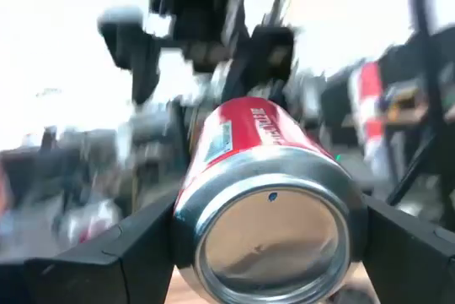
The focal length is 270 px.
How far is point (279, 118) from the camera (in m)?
0.11
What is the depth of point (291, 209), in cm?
7.9
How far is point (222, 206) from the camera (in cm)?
7.5
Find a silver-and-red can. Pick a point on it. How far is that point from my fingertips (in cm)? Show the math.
Where the fingertips would meet: at (267, 202), depth ≈ 11.0 cm
Silver-and-red can: at (270, 224), depth ≈ 8.1 cm
Forward = object depth - fingertip depth = 8.1 - 11.0 = -2.9 cm
Right of the fingertips ≈ -0.2 cm
Down from the fingertips ≈ 0.1 cm
Straight-line distance = √(forward² + right² + down²) = √((-2.9)² + (-0.2)² + 0.1²) = 2.9 cm
